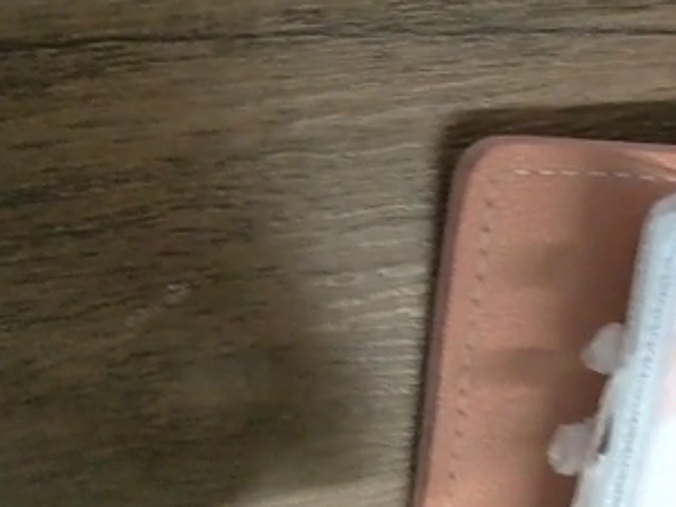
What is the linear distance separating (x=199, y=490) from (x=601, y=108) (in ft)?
0.213

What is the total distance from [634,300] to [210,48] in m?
0.053

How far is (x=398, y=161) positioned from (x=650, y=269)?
0.100ft

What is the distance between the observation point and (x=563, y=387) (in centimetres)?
10.7

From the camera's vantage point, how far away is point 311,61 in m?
0.090

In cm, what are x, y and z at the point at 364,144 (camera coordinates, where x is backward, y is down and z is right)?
(-9.5, -1.2, 0.3)

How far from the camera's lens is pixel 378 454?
0.357ft

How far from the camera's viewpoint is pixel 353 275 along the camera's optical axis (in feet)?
0.326

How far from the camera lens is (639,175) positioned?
0.323ft

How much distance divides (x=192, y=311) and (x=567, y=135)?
0.154 feet

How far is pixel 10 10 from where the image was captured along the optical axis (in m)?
0.081

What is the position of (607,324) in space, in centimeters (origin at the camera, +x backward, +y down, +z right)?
(-10.4, 0.9, 3.3)

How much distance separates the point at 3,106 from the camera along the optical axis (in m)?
0.084

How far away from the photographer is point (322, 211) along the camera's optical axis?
96 millimetres

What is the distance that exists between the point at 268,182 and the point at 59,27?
2.5cm

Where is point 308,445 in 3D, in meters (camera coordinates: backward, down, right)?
(-0.106, 0.023, -0.003)

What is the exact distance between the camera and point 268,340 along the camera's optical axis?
99 millimetres

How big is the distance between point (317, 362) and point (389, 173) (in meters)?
0.024
